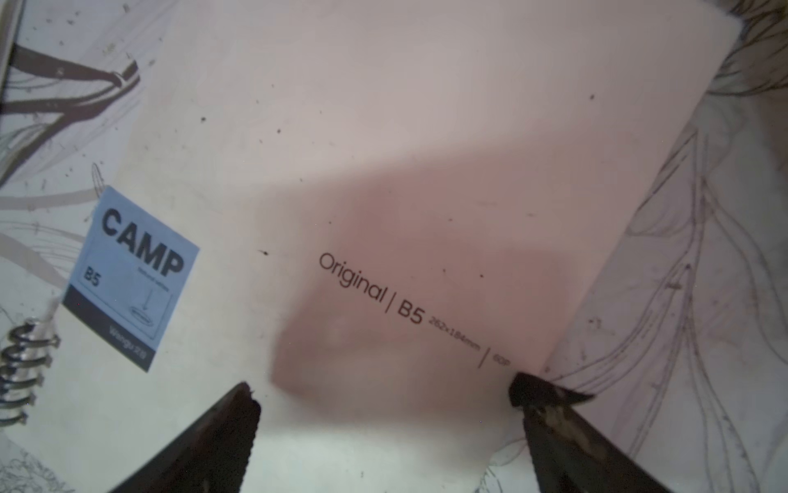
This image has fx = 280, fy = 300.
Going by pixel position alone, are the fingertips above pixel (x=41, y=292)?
No.
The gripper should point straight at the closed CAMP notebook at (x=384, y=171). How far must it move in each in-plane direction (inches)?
Jog 0.1 in left and 2.5 in up.
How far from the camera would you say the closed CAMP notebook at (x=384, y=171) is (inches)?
Its depth is about 4.1 in.
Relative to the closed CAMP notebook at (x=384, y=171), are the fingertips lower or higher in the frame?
In the frame, the fingertips appear lower than the closed CAMP notebook at (x=384, y=171).
